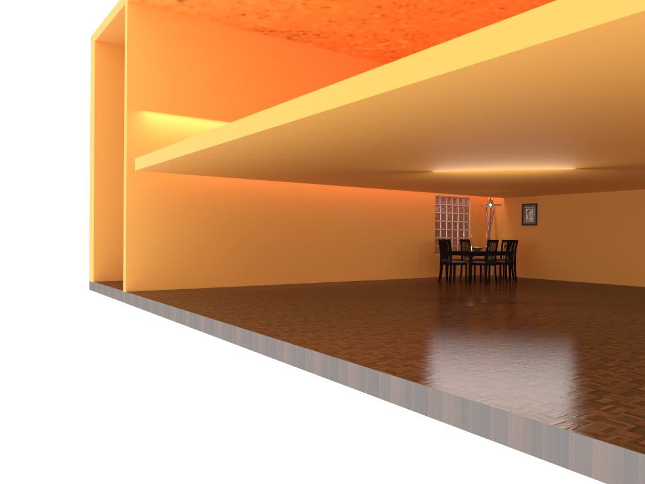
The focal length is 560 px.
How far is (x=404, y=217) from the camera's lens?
11176mm

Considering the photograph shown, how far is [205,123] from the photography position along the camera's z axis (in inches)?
345

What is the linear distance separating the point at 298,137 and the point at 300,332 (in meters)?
1.73

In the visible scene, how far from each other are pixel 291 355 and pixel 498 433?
193 centimetres

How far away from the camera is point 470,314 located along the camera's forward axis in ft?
19.8

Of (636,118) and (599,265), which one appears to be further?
(599,265)

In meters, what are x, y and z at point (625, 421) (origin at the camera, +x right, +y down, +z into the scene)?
(1.38, 0.82, 2.55)

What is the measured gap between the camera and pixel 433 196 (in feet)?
38.2

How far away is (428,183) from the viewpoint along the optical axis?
9.07 meters

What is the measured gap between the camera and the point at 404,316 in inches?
230

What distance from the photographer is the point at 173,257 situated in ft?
27.9

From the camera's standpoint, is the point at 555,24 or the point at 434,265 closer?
the point at 555,24

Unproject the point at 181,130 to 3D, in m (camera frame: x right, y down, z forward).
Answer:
(-2.16, -1.70, 8.54)

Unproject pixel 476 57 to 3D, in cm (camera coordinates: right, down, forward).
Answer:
(78, -94, 283)

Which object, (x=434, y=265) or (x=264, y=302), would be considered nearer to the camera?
(x=264, y=302)

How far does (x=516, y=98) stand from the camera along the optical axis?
354cm

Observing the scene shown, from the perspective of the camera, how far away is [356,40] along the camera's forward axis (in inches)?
377

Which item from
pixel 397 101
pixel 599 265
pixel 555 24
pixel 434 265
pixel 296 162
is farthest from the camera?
pixel 434 265

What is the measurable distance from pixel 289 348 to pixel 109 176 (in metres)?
6.87

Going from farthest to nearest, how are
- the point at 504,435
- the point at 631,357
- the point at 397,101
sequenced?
1. the point at 631,357
2. the point at 397,101
3. the point at 504,435

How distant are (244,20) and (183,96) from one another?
1546 mm

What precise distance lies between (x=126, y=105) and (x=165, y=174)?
1.11 metres

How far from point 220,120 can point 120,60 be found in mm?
2592
